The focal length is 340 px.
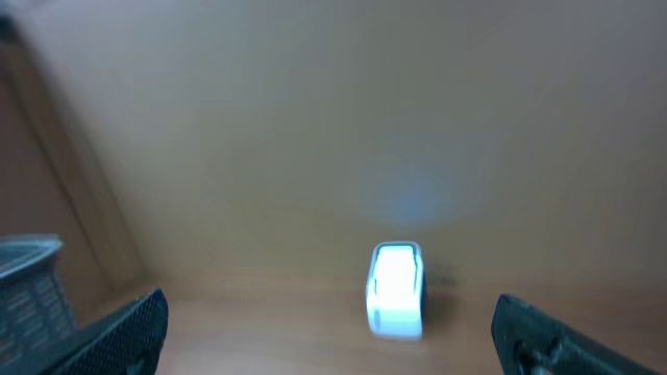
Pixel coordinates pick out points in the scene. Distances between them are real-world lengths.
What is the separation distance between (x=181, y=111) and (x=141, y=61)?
14.6 cm

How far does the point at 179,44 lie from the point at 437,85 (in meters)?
0.530

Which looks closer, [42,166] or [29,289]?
[29,289]

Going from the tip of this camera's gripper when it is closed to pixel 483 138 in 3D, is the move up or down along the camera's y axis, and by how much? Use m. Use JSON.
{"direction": "up", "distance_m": 0.111}

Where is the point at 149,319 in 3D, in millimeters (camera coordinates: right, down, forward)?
(-46, 34, 86)

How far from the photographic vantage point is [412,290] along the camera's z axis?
551 millimetres

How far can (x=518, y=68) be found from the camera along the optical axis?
18.95 inches

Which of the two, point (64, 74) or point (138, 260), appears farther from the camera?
point (138, 260)

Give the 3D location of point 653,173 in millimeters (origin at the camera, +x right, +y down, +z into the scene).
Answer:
(447, -18, 463)

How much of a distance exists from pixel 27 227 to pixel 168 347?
0.500 meters

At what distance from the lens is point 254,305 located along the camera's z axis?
0.734m

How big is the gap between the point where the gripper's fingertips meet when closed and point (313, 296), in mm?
651

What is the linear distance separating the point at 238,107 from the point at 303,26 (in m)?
0.218

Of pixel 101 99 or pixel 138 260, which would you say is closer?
pixel 101 99

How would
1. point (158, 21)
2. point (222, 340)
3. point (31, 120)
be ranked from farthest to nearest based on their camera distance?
point (31, 120), point (158, 21), point (222, 340)

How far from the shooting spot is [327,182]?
0.680 m

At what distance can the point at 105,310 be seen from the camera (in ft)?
2.886

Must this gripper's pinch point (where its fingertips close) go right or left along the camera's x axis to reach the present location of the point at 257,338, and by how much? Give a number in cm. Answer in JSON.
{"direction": "left", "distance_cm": 13.6}

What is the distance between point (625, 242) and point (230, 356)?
670mm

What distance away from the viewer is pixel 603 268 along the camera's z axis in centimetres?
53.1

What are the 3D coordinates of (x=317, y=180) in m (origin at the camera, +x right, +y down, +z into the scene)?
(-0.026, -0.011, 0.687)

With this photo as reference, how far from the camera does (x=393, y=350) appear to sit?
1.723 ft

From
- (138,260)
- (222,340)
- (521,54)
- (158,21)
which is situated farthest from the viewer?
(138,260)

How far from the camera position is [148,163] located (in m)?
0.874

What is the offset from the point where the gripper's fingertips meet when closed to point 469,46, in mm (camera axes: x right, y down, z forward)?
(205, -241, 400)

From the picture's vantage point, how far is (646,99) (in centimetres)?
43.8

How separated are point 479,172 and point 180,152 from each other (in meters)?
0.663
